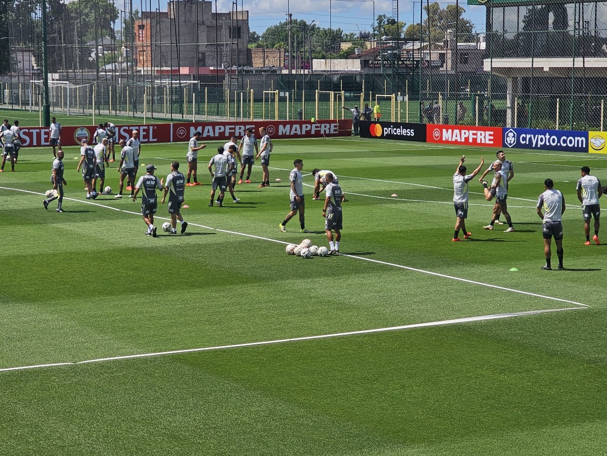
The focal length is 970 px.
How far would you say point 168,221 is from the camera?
26.7 m

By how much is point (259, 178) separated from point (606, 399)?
27.5 meters

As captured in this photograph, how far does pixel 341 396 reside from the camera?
12390mm

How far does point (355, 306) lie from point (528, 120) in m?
42.3

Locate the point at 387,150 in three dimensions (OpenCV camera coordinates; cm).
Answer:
(455, -419, 5233)

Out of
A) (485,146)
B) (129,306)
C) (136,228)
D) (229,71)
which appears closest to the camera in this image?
(129,306)

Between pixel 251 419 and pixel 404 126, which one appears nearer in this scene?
pixel 251 419

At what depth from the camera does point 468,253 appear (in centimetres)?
2287

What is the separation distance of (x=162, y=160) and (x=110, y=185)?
1001 cm

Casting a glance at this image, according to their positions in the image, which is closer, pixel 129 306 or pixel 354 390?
pixel 354 390

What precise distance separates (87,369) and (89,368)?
0.03 meters

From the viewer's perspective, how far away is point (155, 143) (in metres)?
56.6

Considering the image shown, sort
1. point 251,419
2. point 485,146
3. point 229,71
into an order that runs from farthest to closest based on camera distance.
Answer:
point 229,71, point 485,146, point 251,419

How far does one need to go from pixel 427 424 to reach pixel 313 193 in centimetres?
2321

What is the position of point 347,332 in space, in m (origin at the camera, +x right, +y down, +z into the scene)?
(0.71, 1.69, 15.66)

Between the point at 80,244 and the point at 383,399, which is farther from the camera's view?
the point at 80,244

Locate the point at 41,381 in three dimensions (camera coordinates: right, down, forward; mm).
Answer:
(-3511, 2052, 12938)

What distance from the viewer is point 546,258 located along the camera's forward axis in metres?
20.8

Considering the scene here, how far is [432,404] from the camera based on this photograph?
39.6 feet

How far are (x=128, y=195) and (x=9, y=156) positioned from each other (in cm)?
1066

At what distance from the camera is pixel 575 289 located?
1892 centimetres

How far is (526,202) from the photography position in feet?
104

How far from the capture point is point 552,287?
62.9ft
